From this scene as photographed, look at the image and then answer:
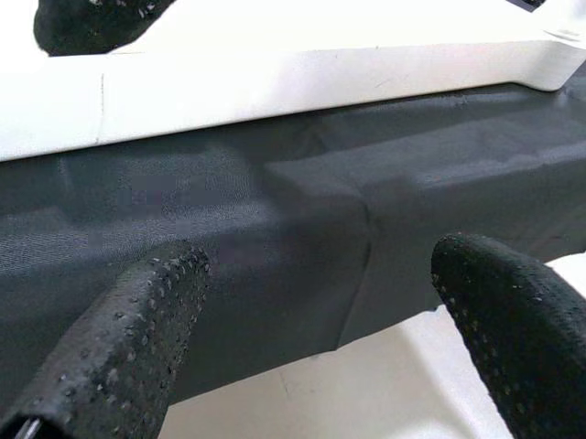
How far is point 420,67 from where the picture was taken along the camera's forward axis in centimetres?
20.8

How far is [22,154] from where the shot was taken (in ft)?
0.446

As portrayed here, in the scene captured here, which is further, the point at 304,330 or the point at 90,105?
the point at 304,330

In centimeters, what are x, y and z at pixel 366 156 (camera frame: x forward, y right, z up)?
(18.2, 3.6, 2.9)

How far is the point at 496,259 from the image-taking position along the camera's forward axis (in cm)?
7.9

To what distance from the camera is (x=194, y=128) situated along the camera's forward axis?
0.164 meters

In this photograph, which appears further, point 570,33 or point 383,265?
point 570,33

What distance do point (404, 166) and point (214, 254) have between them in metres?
0.104

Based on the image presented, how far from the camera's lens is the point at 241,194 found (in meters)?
0.150

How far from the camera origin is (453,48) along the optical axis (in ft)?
0.688

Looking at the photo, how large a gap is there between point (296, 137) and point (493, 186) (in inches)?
4.25

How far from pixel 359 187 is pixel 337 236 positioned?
2.5 centimetres

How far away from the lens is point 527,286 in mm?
69

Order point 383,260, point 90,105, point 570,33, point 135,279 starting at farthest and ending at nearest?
point 570,33, point 383,260, point 90,105, point 135,279

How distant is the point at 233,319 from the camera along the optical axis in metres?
0.158

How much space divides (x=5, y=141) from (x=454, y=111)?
0.757 ft

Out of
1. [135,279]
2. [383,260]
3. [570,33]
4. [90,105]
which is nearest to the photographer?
[135,279]

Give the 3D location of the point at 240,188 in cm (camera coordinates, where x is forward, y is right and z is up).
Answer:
(15.1, -2.2, 1.1)

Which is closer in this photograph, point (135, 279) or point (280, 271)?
point (135, 279)

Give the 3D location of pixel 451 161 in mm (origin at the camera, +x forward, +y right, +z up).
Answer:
(196, 86, 29)

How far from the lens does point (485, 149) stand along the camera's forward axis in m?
0.209

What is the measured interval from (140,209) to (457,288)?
10.9cm

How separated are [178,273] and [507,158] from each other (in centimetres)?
20.1
